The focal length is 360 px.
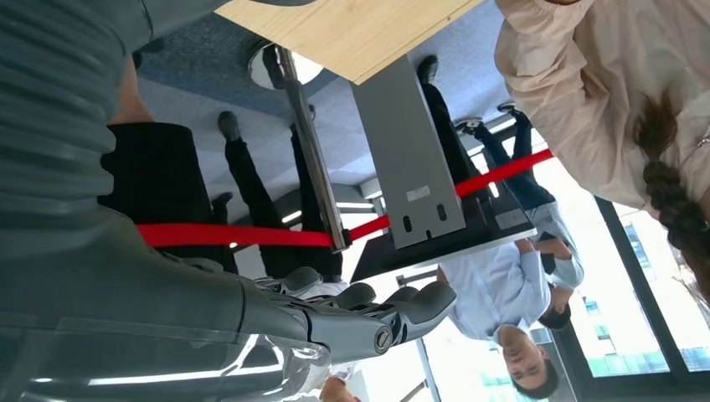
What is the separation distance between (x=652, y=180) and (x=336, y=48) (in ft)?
1.827

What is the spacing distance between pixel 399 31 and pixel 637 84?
42.6 centimetres

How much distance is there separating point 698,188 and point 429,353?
3099 mm

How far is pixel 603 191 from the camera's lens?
25.99 inches

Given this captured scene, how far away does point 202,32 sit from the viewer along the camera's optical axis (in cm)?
138.9

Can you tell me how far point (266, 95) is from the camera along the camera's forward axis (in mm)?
1875

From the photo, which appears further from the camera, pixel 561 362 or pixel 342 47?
pixel 561 362

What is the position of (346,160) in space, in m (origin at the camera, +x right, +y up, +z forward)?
(-0.062, 0.356, 2.878)

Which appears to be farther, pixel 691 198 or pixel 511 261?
pixel 511 261

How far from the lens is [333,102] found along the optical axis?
2.016 metres

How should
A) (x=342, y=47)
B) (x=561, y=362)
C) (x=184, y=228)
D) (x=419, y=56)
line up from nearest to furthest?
1. (x=342, y=47)
2. (x=184, y=228)
3. (x=419, y=56)
4. (x=561, y=362)

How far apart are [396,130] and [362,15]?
2.177ft

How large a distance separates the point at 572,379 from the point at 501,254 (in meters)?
1.891

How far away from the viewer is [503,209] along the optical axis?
40.10 inches

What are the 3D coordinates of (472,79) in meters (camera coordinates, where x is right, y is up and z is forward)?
(0.773, 0.816, 2.343)

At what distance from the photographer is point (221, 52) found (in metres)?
1.518

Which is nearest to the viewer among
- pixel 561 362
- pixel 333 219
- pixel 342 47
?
pixel 342 47

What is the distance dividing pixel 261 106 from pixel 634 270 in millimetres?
2894

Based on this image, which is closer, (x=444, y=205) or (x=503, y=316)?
(x=444, y=205)

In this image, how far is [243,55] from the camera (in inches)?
61.65

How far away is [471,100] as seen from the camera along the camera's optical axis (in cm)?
262.7

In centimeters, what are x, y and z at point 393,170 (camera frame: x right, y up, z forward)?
(11.7, 10.2, 105.9)

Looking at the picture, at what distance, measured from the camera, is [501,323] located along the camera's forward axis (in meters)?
1.633
